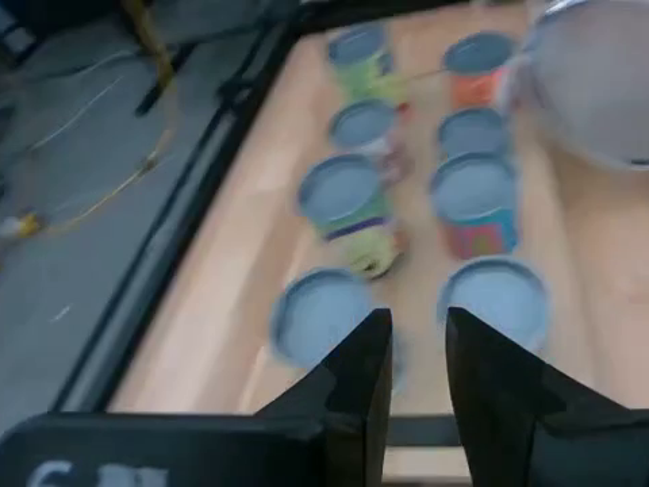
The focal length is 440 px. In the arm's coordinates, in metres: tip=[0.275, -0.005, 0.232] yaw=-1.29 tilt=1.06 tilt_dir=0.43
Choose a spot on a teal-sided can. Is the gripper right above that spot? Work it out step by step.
Teal-sided can: at (361, 56)
Where the gripper would land: below the picture
Gap right in the picture ≈ -0.050 m
Gap up in the picture ≈ 0.340 m
Picture right, in the arm's axes = (cos(yaw), sin(yaw)) = (cos(-1.29), sin(-1.29)) = (0.277, -0.961)
Picture up, in the arm's axes = (-sin(yaw), cos(yaw)) = (0.961, 0.277)
Move = gap right × picture right + gap up × picture up = -0.050 × (0.277, -0.961) + 0.340 × (0.961, 0.277) = (0.313, 0.142) m
Target = tip + move = (0.275, -0.005) + (0.313, 0.142) = (0.588, 0.137) m
Length of the move = √(0.313² + 0.142²) = 0.344 m
Lined up (within 0.02 m)? 0.344 ≥ 0.02, so no
